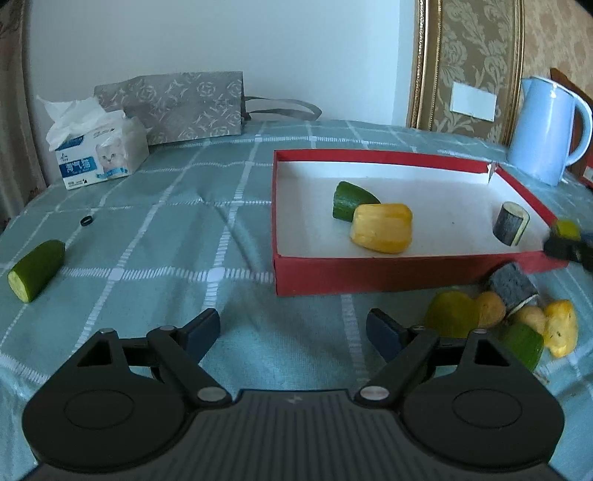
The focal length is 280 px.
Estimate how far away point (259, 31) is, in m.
0.570
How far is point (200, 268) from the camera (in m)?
0.199
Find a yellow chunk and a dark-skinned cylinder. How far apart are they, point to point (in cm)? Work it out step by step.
Yellow chunk: at (383, 228), depth ≈ 20.3 cm
Dark-skinned cylinder: at (512, 223), depth ≈ 21.1 cm
Difference across the image ≈ 14.8 cm
Depth difference = 21.1 - 20.3 = 0.8 cm
Straight-line distance = √(difference across the image² + depth difference²) = √(14.8² + 0.8²) = 14.8 cm
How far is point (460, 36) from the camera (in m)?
0.485
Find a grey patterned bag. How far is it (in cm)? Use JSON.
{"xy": [177, 107], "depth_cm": 41.0}
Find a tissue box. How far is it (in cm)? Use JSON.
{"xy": [96, 155], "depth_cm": 30.6}
